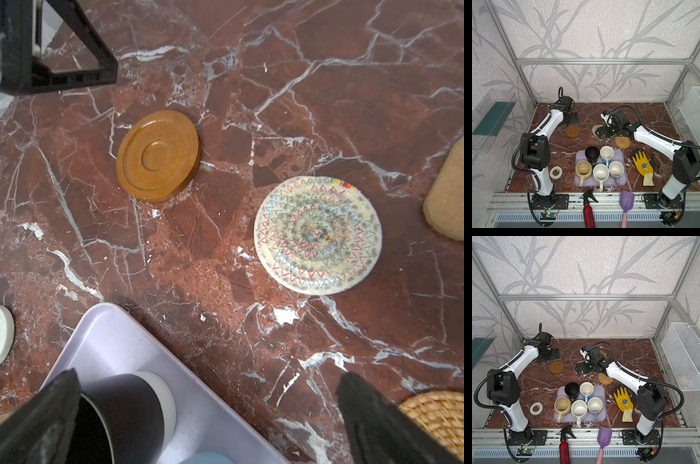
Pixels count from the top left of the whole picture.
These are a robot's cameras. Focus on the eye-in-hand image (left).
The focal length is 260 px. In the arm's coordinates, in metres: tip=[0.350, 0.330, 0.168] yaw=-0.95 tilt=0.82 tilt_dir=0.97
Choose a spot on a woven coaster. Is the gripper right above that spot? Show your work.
Woven coaster: pixel (316, 235)
Where the gripper would land: (261, 344)
Error right in the image ≈ 0.057 m
Error up in the image ≈ 0.088 m
Image right, in the arm's axes = (cos(yaw), sin(yaw)) = (cos(-0.95), sin(-0.95)) = (0.582, -0.813)
Image up, in the arm's axes = (-sin(yaw), cos(yaw)) = (0.813, 0.582)
Move = error right * image right + error up * image up = 0.057 * (0.582, -0.813) + 0.088 * (0.813, 0.582) = (0.105, 0.005) m
Target = tip + move = (0.350, 0.330) + (0.105, 0.005) = (0.455, 0.335) m
Distance to move = sqrt(0.105^2 + 0.005^2) = 0.105 m
Lined up (within 0.02 m)? 0.105 >= 0.02, so no
